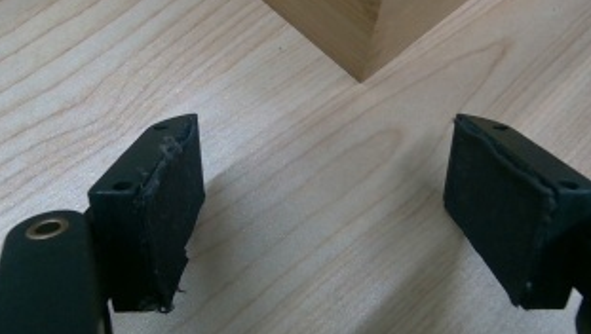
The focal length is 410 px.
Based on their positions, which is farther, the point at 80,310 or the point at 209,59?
the point at 209,59

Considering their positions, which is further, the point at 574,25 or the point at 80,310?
the point at 574,25

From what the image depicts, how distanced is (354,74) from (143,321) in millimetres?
85

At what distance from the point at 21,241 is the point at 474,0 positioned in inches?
5.55

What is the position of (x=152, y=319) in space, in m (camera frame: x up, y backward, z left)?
(-0.035, -0.094, 0.032)

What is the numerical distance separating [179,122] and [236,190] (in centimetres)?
2.6

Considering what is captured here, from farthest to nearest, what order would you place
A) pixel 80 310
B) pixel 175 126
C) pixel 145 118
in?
pixel 145 118 → pixel 175 126 → pixel 80 310

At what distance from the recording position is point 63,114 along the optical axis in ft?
0.38

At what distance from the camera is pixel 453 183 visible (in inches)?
3.62

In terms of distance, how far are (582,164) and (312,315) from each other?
8.4 cm

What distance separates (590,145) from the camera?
4.48 inches

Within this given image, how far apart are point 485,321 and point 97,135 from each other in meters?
0.11

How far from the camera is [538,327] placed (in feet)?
0.31

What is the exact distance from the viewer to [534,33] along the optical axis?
0.425 ft

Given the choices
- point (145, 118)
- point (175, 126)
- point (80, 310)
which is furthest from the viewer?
point (145, 118)

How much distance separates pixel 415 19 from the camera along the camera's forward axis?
11.5 cm

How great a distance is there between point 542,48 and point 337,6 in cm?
7.0

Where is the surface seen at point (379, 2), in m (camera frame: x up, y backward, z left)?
(0.038, -0.094, -0.019)

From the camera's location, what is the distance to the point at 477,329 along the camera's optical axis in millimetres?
94

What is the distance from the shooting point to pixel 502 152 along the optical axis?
74 millimetres

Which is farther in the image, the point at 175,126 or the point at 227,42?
the point at 227,42

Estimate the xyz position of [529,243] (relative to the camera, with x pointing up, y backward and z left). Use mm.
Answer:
(-12, -67, -38)

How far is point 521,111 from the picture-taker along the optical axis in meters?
0.12
